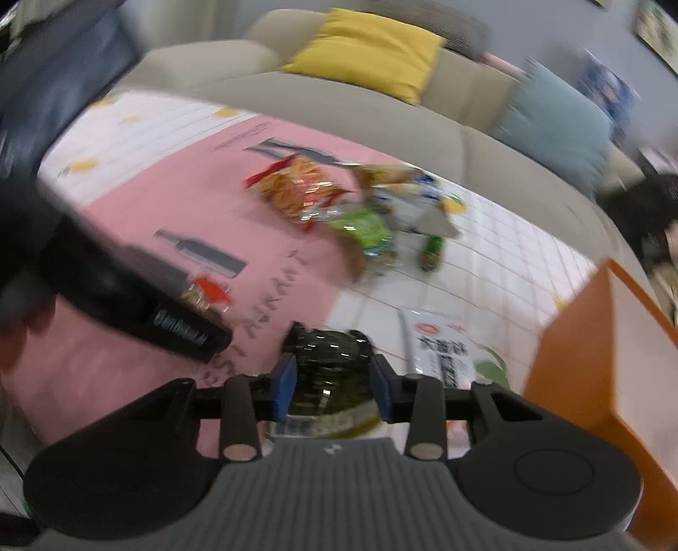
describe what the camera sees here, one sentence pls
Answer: A black gripper is over a table with a pink and white cloth and several colourful packets on it, with a second dark device reaching in from the left and a beige sofa with cushions behind.
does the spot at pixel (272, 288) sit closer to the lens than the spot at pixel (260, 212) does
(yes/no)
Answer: Yes
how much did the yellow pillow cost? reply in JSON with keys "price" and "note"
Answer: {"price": null, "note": "can't tell the price from the photo"}
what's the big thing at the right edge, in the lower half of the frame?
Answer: It's an orange-brown box, with a paler face towards the right edge.
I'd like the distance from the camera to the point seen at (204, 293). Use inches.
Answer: 7.2
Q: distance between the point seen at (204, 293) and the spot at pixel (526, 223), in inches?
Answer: 21.0
